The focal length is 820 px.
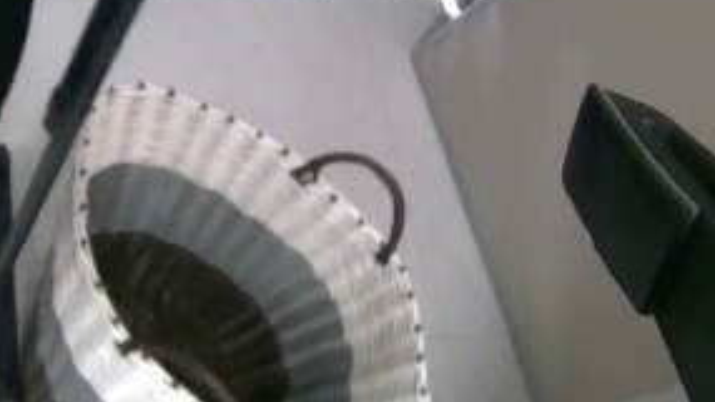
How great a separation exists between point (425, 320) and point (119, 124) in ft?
2.619

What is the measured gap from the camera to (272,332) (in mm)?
1163

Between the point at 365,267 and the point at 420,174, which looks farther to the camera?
the point at 420,174

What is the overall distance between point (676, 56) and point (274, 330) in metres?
0.774

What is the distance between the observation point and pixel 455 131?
171.5 centimetres

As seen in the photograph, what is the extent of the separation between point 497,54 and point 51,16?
2.814 ft

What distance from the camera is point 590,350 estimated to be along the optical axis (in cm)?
150.8

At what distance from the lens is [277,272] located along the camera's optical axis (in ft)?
3.615

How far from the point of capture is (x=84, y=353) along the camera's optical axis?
0.824 meters

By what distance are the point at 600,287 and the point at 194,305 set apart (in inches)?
27.91

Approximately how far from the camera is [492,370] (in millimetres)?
1573

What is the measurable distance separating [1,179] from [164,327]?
0.338m

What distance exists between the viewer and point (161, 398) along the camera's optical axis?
0.769 meters

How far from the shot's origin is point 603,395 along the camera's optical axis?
1.491m

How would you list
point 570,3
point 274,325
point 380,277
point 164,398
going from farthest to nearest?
point 570,3 > point 274,325 > point 380,277 > point 164,398

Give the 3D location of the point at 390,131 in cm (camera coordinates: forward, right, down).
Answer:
(169.1, 5.8, -14.4)

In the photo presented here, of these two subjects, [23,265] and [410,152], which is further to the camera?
[410,152]

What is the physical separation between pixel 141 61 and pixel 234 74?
0.621 ft

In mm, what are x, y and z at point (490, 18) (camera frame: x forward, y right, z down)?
(1651, 254, -362)

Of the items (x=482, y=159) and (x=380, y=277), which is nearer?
(x=380, y=277)

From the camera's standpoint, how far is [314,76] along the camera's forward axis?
64.81 inches

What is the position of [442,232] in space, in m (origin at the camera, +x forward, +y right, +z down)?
(1.645, 0.155, 0.057)

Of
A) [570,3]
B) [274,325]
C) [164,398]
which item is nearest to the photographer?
[164,398]
